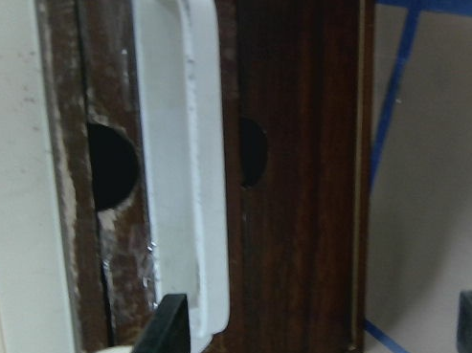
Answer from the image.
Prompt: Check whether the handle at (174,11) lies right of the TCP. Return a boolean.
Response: false

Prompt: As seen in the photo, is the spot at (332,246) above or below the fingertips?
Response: above

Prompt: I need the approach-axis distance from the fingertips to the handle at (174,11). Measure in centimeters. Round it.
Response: 6 cm

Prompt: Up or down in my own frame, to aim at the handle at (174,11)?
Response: up

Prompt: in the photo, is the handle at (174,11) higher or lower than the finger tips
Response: higher

